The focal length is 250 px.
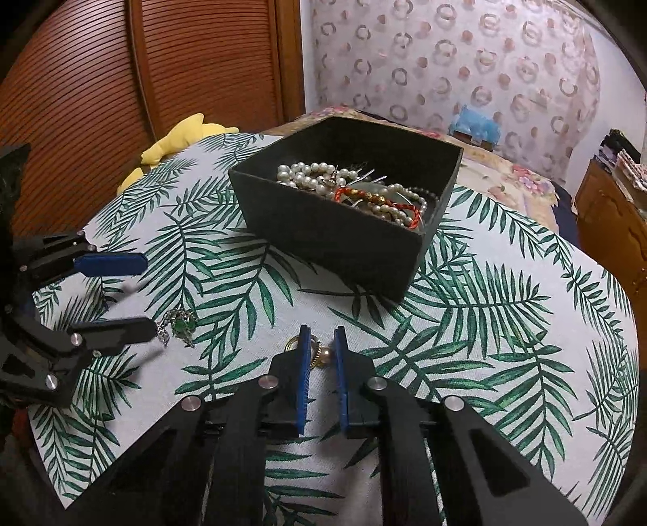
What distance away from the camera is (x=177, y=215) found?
217 millimetres

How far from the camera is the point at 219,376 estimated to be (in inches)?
4.75

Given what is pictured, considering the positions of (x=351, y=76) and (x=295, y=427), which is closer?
(x=295, y=427)

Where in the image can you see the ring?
[319, 356]

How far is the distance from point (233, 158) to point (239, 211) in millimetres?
130

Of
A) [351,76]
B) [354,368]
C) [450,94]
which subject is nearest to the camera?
[354,368]

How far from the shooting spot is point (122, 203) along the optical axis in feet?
0.84

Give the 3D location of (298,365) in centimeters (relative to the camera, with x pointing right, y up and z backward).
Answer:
(-0.9, -3.6, -9.2)

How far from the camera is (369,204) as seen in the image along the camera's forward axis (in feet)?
0.55

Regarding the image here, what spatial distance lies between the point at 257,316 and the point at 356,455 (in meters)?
0.10

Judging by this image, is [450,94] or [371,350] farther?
[450,94]

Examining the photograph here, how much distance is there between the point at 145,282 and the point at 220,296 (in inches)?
3.09

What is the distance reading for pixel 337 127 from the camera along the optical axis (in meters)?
0.21

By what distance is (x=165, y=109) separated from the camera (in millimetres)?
637

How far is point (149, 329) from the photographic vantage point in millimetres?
111

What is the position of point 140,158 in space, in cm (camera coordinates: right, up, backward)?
(-50.1, 31.4, -49.4)

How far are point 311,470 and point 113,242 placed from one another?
285mm

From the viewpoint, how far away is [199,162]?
29.7 cm
